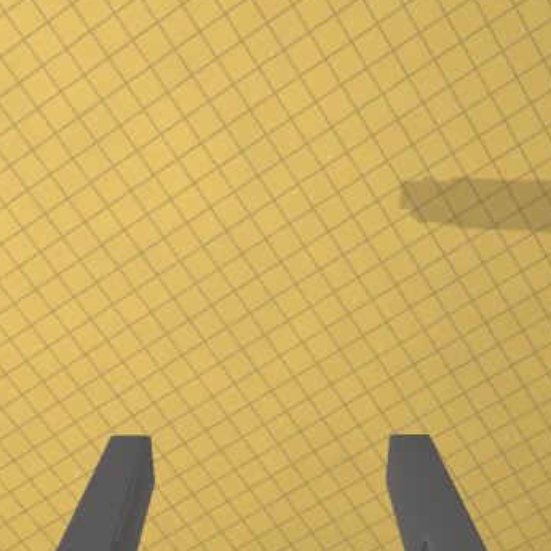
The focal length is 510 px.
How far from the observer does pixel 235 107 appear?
1.184 feet

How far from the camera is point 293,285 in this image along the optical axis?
39.7 cm

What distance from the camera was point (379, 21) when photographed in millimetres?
347

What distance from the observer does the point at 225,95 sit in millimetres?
358

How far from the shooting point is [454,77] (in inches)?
14.08

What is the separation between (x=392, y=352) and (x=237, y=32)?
0.266 m

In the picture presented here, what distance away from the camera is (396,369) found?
0.417 metres

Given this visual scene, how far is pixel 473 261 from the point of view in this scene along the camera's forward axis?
39.4 centimetres

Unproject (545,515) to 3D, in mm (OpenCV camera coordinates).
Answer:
(226, 198, 454)

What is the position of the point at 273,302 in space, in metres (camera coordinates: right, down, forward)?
(-0.001, 0.020, 0.401)

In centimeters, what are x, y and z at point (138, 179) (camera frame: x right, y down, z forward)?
(-10.2, -7.2, 37.4)

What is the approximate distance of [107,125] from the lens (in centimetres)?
36.3

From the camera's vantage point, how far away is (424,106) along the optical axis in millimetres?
363
